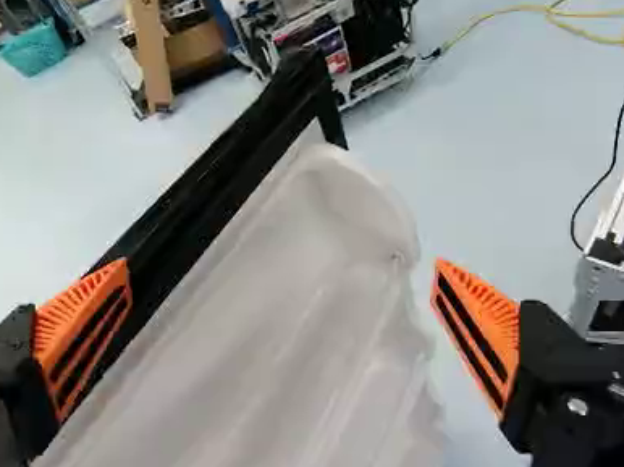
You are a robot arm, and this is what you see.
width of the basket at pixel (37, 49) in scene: 19.0 in.
